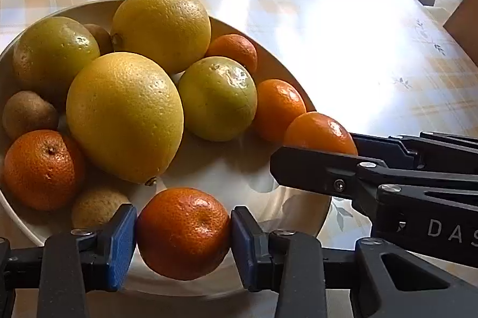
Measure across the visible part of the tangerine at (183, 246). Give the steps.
Actual size ≈ 3.2 cm
Opposite edges: (183, 187), (183, 280)
Apparent size = 280 − 187 = 93 px
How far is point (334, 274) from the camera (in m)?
0.091
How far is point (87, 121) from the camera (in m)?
0.170
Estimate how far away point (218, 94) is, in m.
0.209
